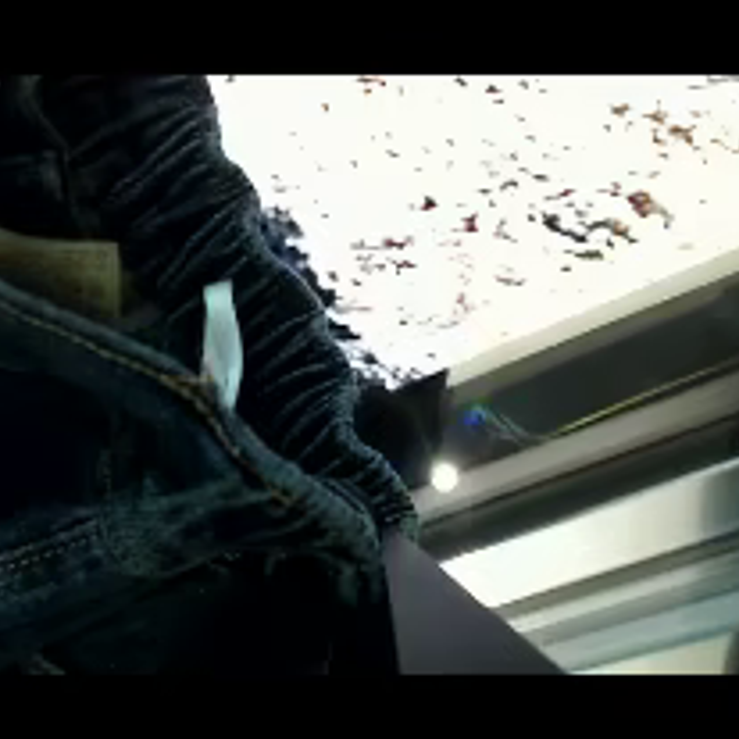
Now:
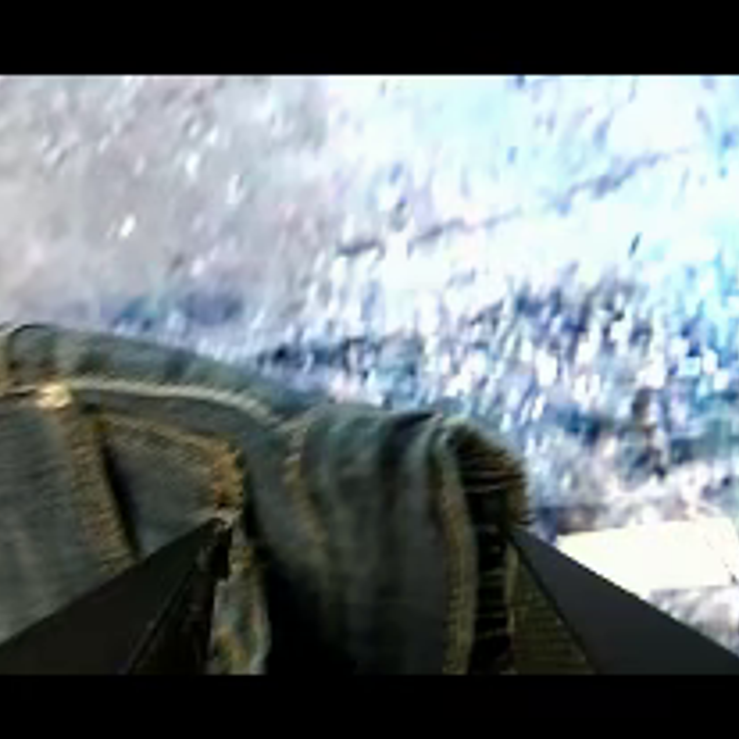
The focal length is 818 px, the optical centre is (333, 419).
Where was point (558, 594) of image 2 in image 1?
on the gripper
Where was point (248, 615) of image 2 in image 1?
on the gripper
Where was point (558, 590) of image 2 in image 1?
on the gripper
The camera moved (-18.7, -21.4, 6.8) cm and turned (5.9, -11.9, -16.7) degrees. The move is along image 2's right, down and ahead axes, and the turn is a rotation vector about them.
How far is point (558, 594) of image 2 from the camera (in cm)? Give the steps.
Match in image 1: it moves with the camera, so can't triangulate
Depth ≈ 12.8 cm
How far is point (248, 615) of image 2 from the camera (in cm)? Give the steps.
Match in image 1: it moves with the camera, so can't triangulate
Depth ≈ 13.3 cm
